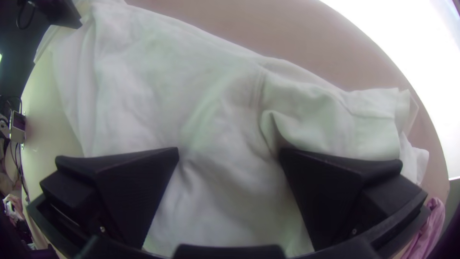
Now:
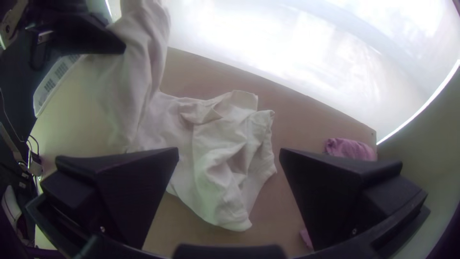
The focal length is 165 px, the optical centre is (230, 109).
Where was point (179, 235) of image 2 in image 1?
out of view
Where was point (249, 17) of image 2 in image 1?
out of view
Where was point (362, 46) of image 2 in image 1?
out of view
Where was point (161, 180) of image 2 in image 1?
on the gripper
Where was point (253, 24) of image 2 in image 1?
out of view
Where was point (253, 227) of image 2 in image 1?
out of view
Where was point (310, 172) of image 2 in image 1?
on the gripper
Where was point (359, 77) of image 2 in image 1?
out of view
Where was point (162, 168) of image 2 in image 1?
on the gripper
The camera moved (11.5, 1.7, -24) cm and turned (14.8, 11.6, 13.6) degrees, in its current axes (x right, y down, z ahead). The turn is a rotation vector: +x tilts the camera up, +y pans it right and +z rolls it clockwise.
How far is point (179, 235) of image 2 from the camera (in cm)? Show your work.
Same point in image 1: out of view, so can't triangulate
Depth ≈ 23.3 cm
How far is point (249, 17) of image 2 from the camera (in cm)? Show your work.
Same point in image 1: out of view, so can't triangulate
Depth ≈ 52.5 cm
